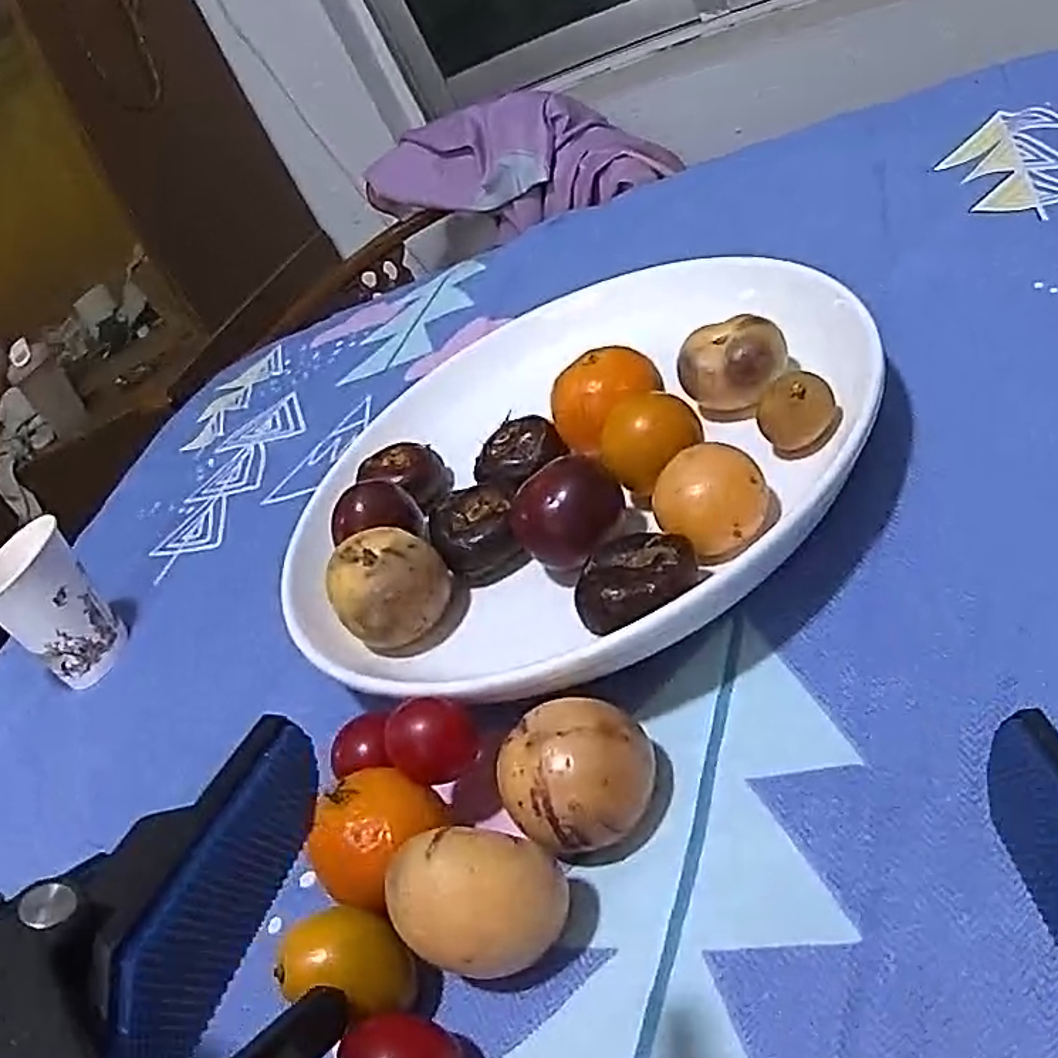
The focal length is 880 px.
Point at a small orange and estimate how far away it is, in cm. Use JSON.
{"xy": [369, 810], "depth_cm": 22.2}
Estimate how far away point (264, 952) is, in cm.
23.6
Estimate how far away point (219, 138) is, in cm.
128.6
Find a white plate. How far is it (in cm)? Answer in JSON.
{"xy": [520, 617], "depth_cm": 30.4}
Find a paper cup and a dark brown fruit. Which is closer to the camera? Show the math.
Paper cup: pixel (30, 585), depth ≈ 38.0 cm
Dark brown fruit: pixel (638, 573), depth ≈ 26.1 cm
Comparison: 26.1 < 38.0
Closer: dark brown fruit
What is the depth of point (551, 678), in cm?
24.0
